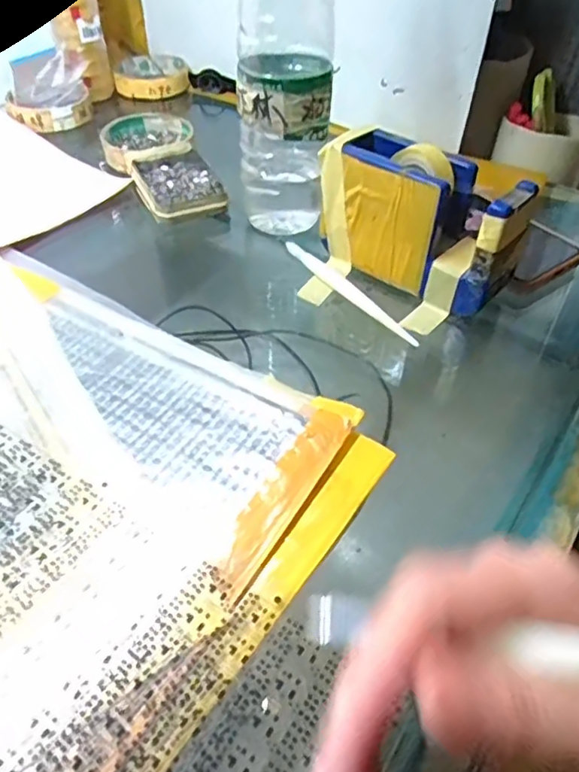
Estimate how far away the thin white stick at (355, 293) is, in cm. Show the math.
Endpoints: (285, 245), (418, 343)
Actual size ~ 11.2 cm
Size in the image = sqrt((418 - 285)**2 + (343 - 245)**2) = 165 px
Focal length ~ 580 px
Depth = focal length * actual size / size in the image = 580 * 11.2 / 165 = 39.4 cm
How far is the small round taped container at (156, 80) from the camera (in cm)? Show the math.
Endpoints: (113, 77), (188, 77)
Actual size ~ 8.8 cm
Size in the image = 188 - 113 = 75 px
Depth = focal length * actual size / size in the image = 580 * 8.8 / 75 = 68.1 cm
